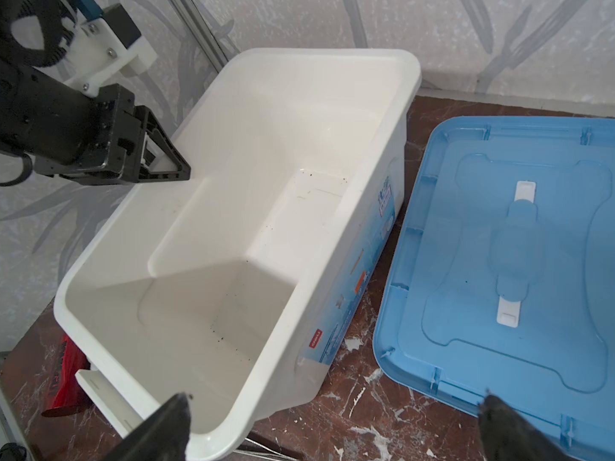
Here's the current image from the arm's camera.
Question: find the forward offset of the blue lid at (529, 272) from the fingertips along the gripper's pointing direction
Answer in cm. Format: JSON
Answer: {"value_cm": 19.1}

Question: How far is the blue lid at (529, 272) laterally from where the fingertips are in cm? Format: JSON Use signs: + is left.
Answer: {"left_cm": -21.1}

